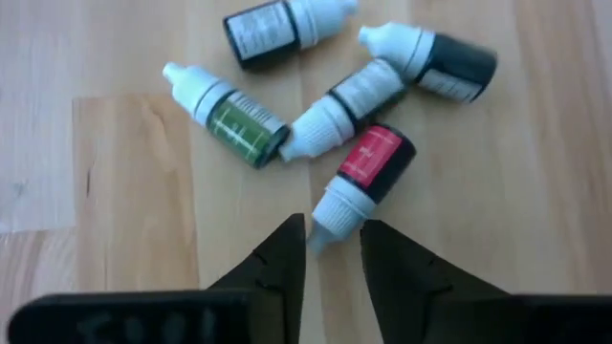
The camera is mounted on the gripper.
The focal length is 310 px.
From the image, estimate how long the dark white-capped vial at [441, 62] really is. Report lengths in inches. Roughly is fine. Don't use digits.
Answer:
two inches
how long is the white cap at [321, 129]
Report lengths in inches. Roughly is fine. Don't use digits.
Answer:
one inch
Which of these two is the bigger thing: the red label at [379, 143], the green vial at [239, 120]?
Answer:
the green vial
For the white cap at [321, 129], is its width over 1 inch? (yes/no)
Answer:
no
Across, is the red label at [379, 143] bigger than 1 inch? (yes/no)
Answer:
no
